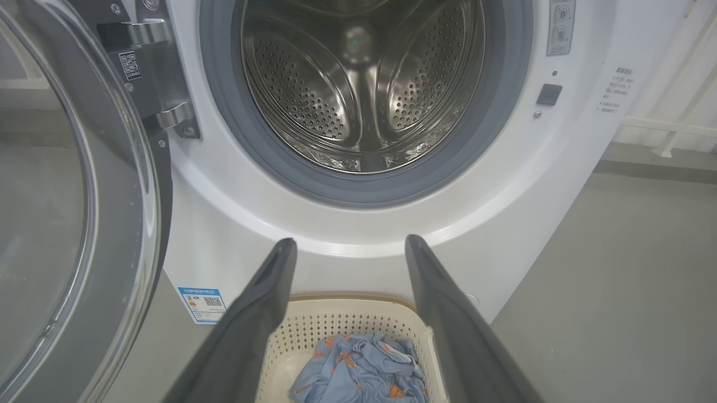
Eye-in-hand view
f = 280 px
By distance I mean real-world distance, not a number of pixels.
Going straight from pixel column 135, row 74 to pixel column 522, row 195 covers 42 centimeters.
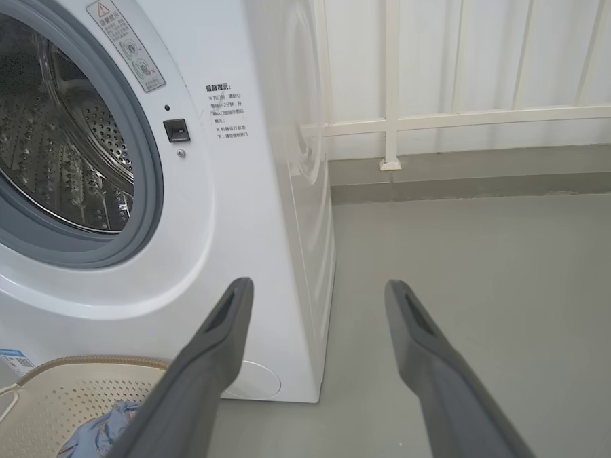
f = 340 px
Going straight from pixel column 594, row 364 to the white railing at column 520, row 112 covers 75 centimeters.
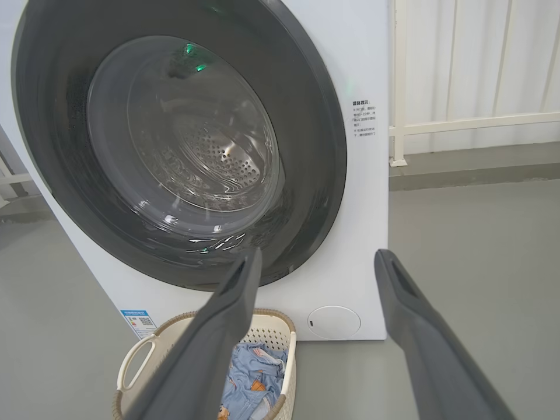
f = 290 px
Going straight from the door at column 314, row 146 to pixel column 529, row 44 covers 115 centimeters.
